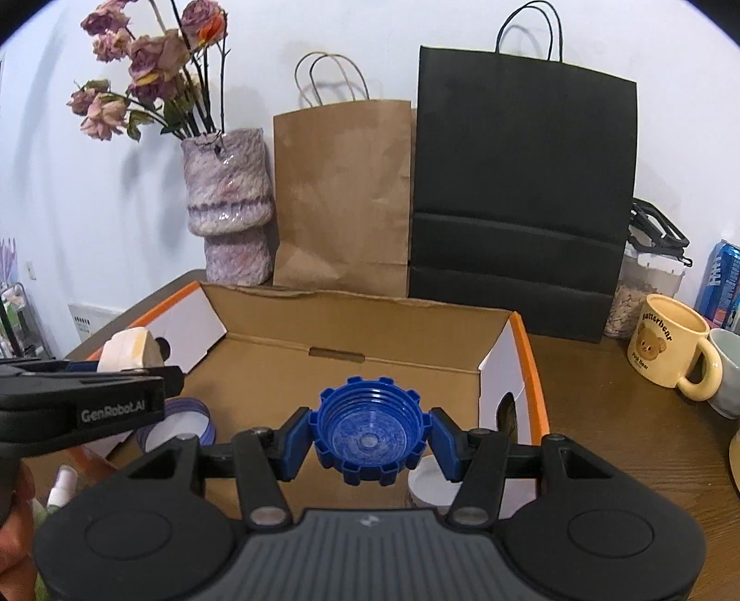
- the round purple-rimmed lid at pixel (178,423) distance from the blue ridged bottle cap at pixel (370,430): 19.9 centimetres
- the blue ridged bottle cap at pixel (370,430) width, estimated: 4.5 centimetres
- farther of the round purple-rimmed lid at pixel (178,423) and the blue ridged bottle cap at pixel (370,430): The round purple-rimmed lid
